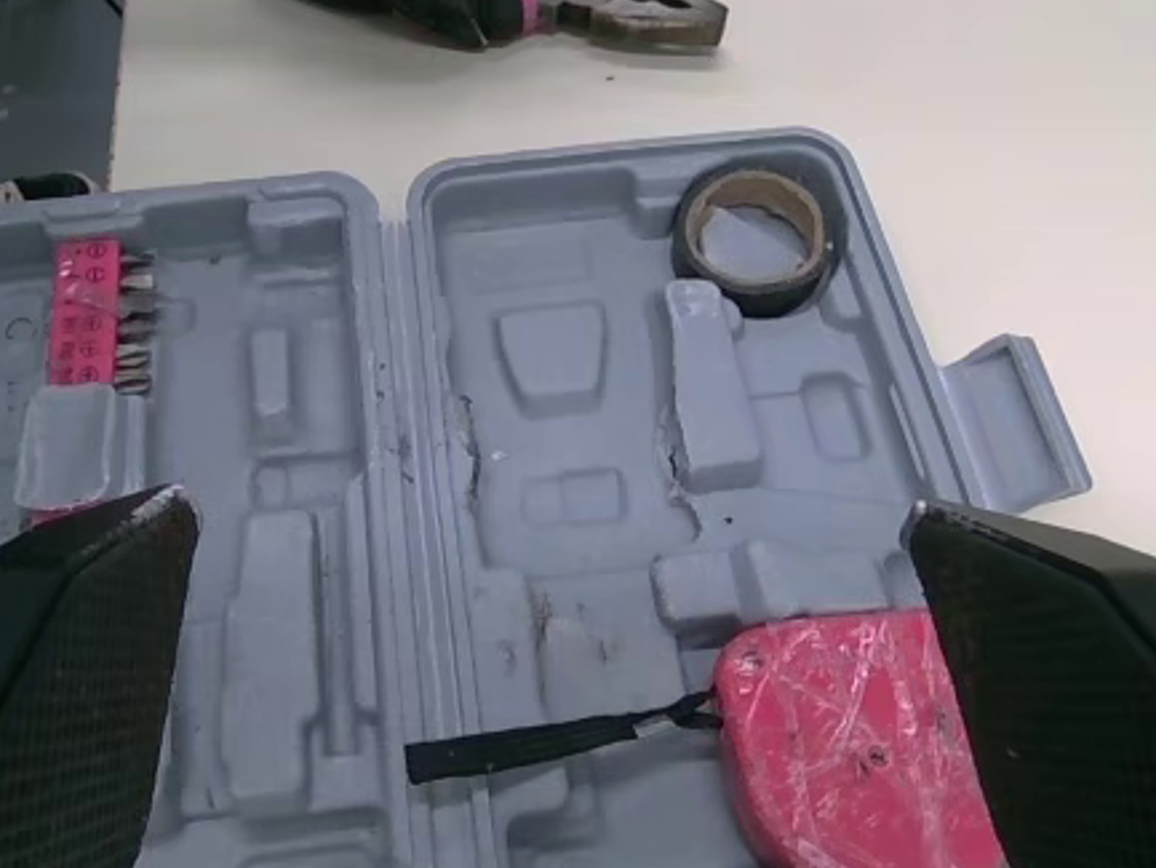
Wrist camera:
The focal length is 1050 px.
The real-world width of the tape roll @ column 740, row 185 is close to 4.1cm.
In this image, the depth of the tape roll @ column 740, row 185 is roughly 27.7cm.
